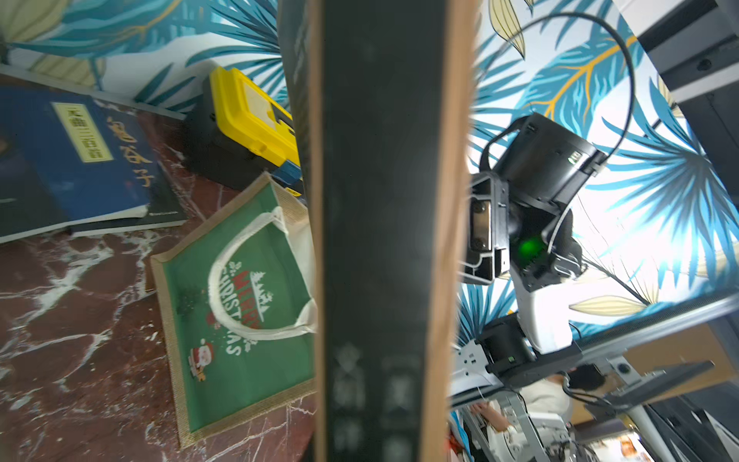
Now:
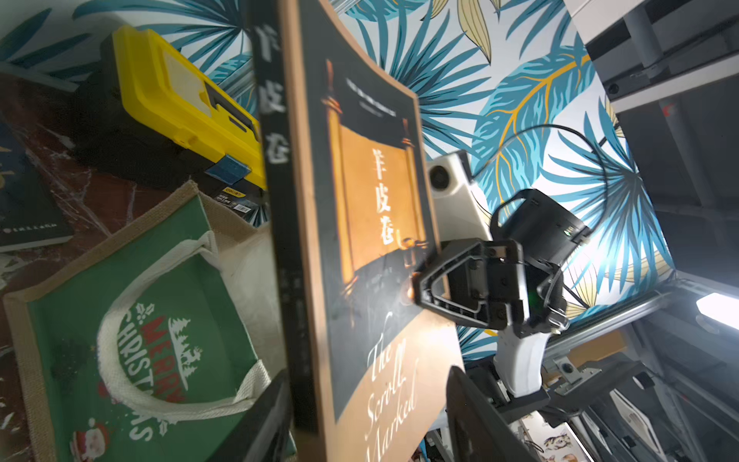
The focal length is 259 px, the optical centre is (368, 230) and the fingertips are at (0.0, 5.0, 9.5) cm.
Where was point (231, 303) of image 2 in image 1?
[293, 259]
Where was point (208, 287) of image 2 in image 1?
[277, 249]
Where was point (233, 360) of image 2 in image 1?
[294, 299]
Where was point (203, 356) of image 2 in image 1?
[273, 298]
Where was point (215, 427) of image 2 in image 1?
[282, 347]
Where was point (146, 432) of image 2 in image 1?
[237, 349]
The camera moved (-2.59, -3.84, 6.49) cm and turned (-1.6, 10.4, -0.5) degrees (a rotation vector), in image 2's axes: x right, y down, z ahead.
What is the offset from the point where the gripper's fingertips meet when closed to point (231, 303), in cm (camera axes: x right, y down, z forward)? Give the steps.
Same point in image 1: (293, 259)
Lens distortion: small
Without the rotation = (293, 259) rotated by (1.6, -10.4, 0.5) degrees = (239, 253)
Shift in y = 253 - 303 = -50 px
Pixels from centre = 253 - 230 = 23 px
Depth = (focal length × move down - pixels from centre × move ahead) / shift = (259 × (-3.84) - 23 × 6.49) / (-50) = (-994.56 - 149.27) / (-50) = -1143.83 / (-50) = 22.9 cm
Right of the camera ≈ -12.2 cm
Down from the camera ≈ 6.1 cm
From the fingertips = (right, down, depth) - fingertips = (-12.2, 6.1, 22.9) - (0.0, 5.0, 9.5) = (-12.2, 1.1, 13.4) cm
Would closing now pinch that exact spot? no
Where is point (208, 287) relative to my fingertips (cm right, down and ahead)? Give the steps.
Same point in image 1: (277, 249)
Lens distortion: small
Without the rotation = (277, 249) rotated by (1.6, -10.4, 0.5) degrees = (220, 242)
Shift in y = 242 - 287 = -45 px
Pixels from centre = 242 - 230 = 12 px
Depth = (focal length × move down - pixels from centre × move ahead) / shift = (259 × (-3.84) - 12 × 6.49) / (-45) = (-994.56 - 77.88) / (-45) = -1072.44 / (-45) = 23.8 cm
Right of the camera ≈ -14.7 cm
Down from the camera ≈ 4.9 cm
From the fingertips = (right, down, depth) - fingertips = (-14.7, 4.9, 23.8) - (0.0, 5.0, 9.5) = (-14.7, -0.1, 14.3) cm
Would closing now pinch that exact spot? no
